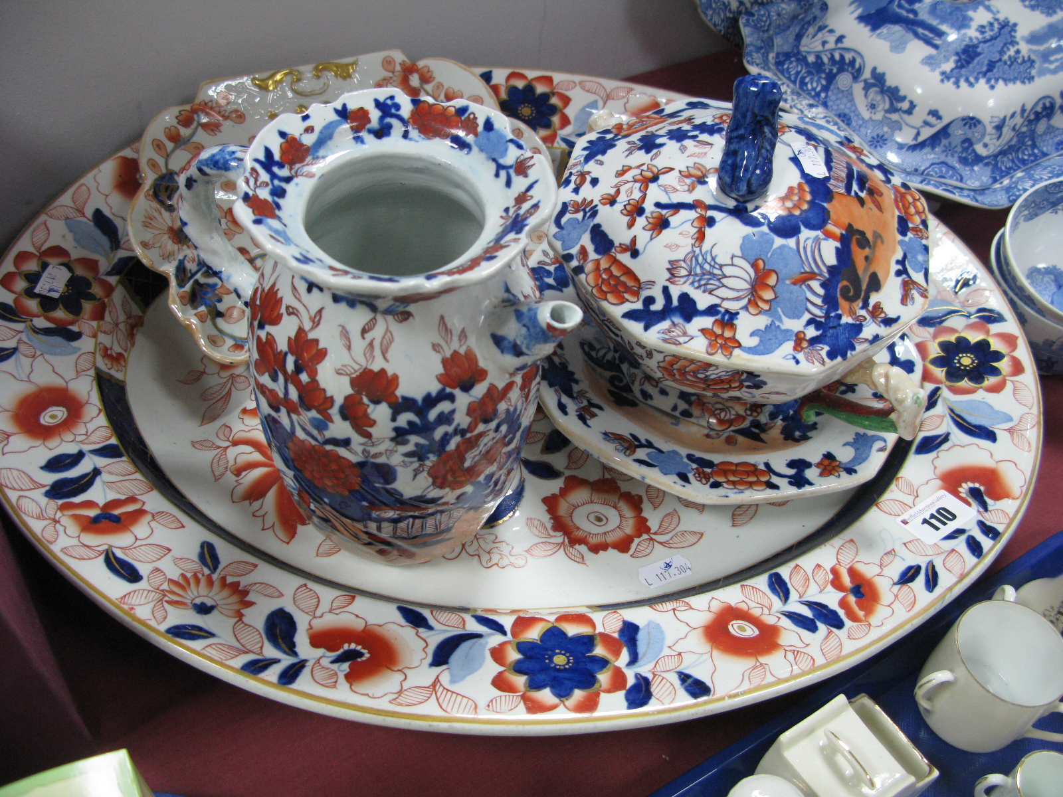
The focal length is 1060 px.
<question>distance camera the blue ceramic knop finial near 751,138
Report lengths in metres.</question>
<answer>0.504 metres.</answer>
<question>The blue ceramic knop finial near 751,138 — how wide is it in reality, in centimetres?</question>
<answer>2.3 centimetres.</answer>
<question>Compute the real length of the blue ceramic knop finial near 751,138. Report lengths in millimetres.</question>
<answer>60 millimetres.</answer>
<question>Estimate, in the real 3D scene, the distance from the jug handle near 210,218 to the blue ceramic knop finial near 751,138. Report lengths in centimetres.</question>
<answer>26.0 centimetres.</answer>
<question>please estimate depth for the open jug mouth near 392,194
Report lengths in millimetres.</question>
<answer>471 millimetres.</answer>
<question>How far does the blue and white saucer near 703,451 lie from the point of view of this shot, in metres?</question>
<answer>0.587 metres.</answer>
